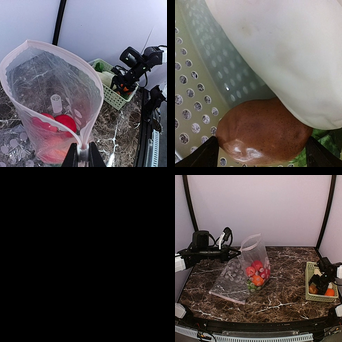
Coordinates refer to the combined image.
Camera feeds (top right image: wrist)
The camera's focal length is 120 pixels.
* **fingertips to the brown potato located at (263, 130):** 22mm
